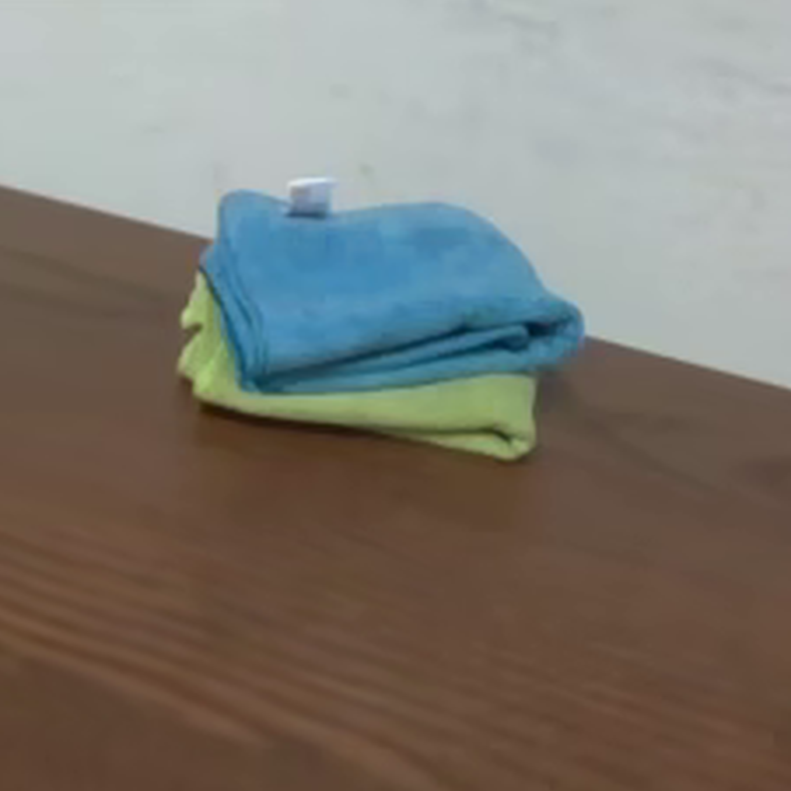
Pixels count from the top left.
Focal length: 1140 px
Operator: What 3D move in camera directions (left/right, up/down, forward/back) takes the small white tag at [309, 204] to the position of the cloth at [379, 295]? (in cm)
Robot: Right: 3.6 cm, down: 5.1 cm and back: 4.8 cm.
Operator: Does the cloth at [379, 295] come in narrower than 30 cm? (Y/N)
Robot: Y.
